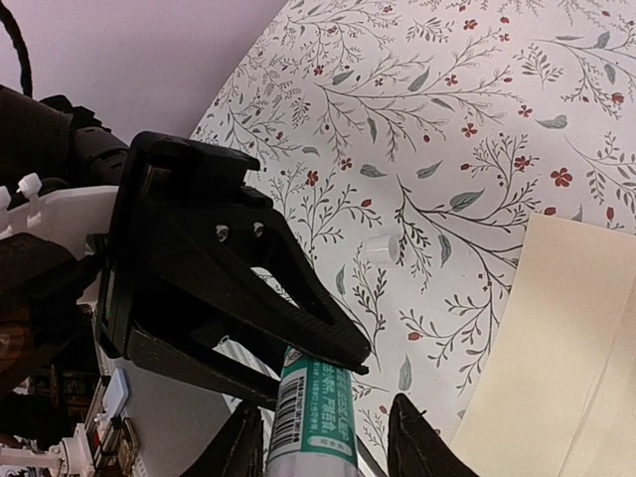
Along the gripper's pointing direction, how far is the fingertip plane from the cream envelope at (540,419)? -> about 0.046 meters
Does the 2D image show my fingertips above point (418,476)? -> yes
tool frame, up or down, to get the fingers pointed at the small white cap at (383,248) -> down
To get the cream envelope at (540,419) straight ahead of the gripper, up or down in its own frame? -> down
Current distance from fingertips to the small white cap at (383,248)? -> about 0.197 meters
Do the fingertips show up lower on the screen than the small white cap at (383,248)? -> yes
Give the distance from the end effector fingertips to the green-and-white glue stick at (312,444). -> about 0.028 meters
